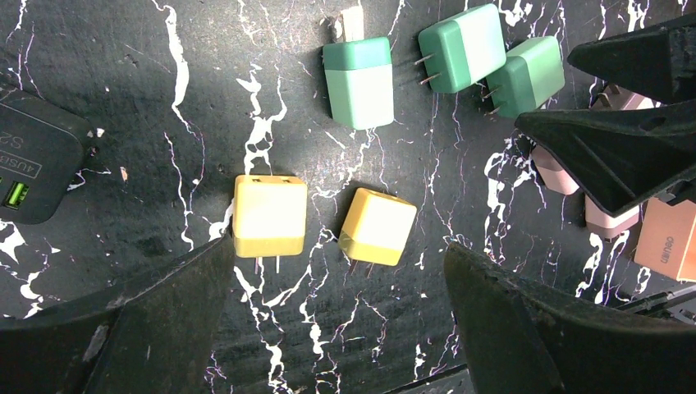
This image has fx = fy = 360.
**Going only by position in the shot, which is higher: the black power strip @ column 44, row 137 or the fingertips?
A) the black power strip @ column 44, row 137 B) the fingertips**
A

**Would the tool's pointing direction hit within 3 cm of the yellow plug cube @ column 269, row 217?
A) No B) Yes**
A

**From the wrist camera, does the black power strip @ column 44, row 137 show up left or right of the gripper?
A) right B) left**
B

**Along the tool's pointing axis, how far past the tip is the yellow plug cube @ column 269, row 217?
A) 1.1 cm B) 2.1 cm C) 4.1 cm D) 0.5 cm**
C

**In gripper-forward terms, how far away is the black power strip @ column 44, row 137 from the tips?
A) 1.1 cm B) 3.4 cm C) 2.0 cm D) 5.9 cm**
B

